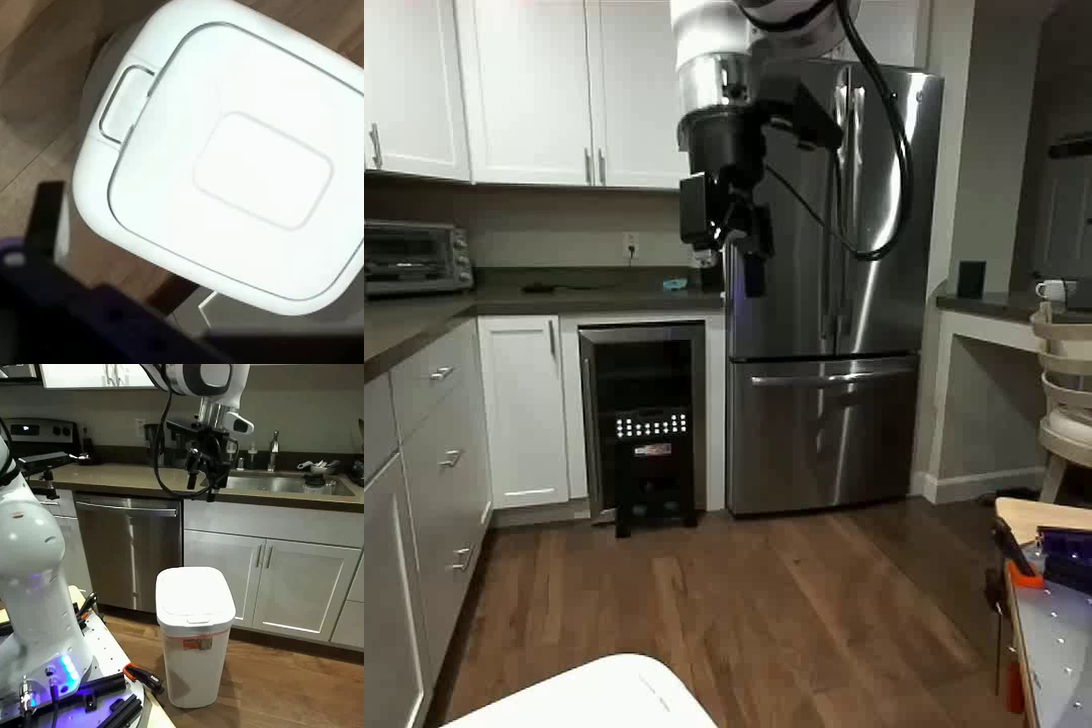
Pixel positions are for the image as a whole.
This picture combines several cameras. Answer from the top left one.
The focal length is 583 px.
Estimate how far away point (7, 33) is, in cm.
121.0
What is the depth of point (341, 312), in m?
1.032
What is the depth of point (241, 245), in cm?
67.1
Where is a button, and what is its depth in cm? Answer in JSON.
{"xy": [129, 102], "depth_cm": 62.7}
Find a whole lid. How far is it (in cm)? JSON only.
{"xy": [268, 100], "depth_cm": 65.2}
